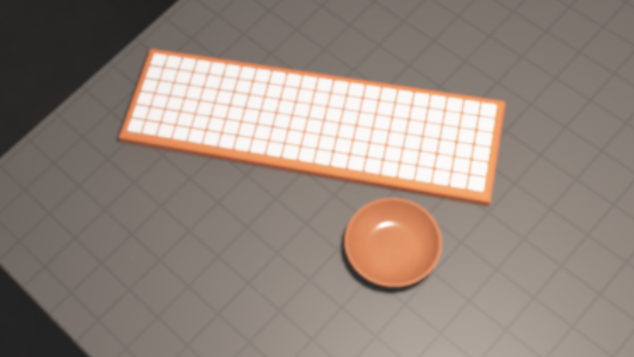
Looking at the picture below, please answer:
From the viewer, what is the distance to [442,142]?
98.9 centimetres

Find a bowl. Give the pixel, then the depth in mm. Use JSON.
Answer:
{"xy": [393, 242], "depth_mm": 950}

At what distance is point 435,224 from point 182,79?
1.157ft

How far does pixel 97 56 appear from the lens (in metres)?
2.09

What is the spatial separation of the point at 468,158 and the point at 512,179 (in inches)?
2.15

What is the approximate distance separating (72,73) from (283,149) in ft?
4.03

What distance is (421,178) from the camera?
0.97 meters

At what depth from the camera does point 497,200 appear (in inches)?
38.27

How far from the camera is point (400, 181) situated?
972 mm

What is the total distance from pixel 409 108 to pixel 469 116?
68 mm

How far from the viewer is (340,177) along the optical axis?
982 millimetres

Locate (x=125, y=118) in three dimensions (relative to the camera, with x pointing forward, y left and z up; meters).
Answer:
(1.042, 0.234, 0.074)

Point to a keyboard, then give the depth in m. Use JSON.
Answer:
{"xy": [318, 125], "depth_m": 1.006}

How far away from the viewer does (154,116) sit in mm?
1021

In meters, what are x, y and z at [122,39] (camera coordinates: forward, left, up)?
(2.107, 0.480, 0.343)

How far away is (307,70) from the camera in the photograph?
1.06 metres
